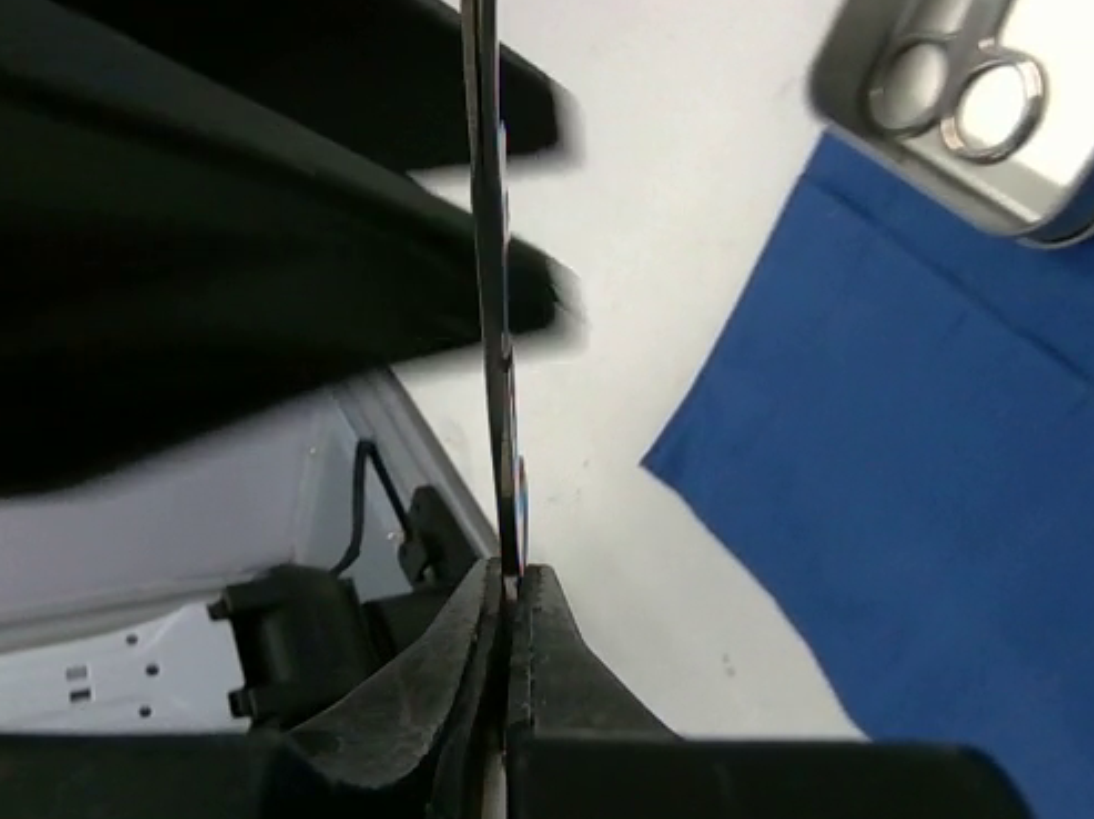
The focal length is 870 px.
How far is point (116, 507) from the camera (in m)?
0.696
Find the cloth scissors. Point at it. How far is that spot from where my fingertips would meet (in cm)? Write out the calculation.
Where the fingertips would meet: pixel (514, 583), depth ≈ 14.9 cm
Cloth scissors: pixel (975, 52), depth ≈ 23.5 cm
Ahead = object depth − fingertip depth = 23.5 − 14.9 = 8.6 cm
Right of the fingertips ≈ 12.2 cm
Down from the fingertips ≈ -13.4 cm
Distance = √(ahead² + right² + down²) = √(8.6² + 12.2² + (-13.4)²) = 20.1 cm
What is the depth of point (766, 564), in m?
0.319
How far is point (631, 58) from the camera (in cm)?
35.8
